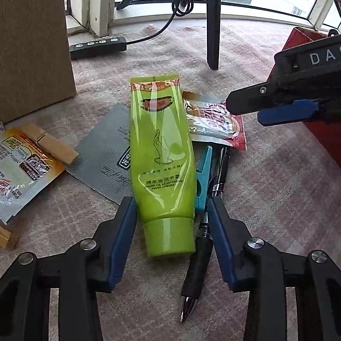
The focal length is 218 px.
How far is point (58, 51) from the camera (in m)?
0.146
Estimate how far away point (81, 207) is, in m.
0.126
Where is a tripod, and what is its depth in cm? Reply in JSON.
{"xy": [210, 7], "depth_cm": 21.4}
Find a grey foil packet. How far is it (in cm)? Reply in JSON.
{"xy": [102, 163], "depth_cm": 14.4}
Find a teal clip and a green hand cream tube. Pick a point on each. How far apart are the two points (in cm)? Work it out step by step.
Teal clip: at (203, 178), depth: about 14.4 cm
Green hand cream tube: at (160, 160), depth: about 13.5 cm
Gap in the image plane: about 3.1 cm
Depth gap = 14.4 - 13.5 = 0.9 cm
Total distance = sqrt(gap in the image plane^2 + depth gap^2) = sqrt(3.1^2 + 0.9^2) = 3.2 cm
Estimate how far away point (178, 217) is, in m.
0.110
